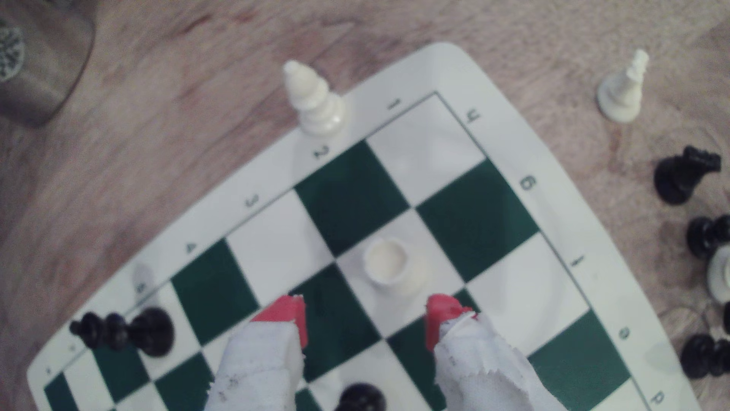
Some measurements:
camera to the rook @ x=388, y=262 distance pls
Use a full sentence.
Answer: From the viewpoint of this photo, the rook @ x=388, y=262 is 0.177 metres away.
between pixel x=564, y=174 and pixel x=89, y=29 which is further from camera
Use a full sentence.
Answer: Given pixel x=564, y=174 and pixel x=89, y=29, the farther one from the lens is pixel x=89, y=29.
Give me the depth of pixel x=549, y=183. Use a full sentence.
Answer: Measured from the camera, pixel x=549, y=183 is 0.180 metres away.
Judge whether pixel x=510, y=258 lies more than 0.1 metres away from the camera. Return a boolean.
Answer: True
